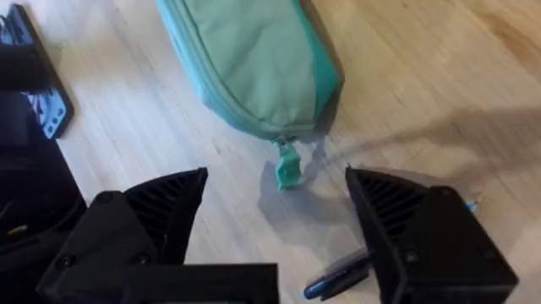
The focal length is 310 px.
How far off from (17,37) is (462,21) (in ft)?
1.819

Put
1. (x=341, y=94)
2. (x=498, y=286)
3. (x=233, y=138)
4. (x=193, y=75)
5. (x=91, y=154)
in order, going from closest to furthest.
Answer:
1. (x=498, y=286)
2. (x=193, y=75)
3. (x=341, y=94)
4. (x=233, y=138)
5. (x=91, y=154)

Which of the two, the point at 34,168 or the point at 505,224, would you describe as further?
the point at 34,168

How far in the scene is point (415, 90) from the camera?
200mm

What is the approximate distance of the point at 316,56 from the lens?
0.201 metres

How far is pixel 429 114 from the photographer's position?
0.198 meters

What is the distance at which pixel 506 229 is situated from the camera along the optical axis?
18.3 cm

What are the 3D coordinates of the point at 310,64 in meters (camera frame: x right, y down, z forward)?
(0.023, -0.053, 0.196)

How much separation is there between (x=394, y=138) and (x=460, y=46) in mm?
67

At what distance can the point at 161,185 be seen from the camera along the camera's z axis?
0.160 m

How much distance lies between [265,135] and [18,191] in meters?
1.431

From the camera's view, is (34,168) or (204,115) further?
(34,168)

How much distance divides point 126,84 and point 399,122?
291mm

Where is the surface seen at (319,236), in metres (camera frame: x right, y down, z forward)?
(0.036, 0.070, 0.245)

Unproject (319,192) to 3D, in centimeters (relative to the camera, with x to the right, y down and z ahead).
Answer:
(3.5, 3.5, 24.2)

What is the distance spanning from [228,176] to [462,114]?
190 mm

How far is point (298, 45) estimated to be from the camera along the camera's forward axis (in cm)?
19.0

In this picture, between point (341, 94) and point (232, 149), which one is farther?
point (232, 149)

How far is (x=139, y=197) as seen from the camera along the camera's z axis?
0.492ft

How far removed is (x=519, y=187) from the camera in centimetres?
17.8

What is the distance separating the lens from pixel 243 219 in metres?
0.282

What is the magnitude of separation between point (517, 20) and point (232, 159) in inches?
8.67

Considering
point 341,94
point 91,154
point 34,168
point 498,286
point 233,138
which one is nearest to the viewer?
point 498,286
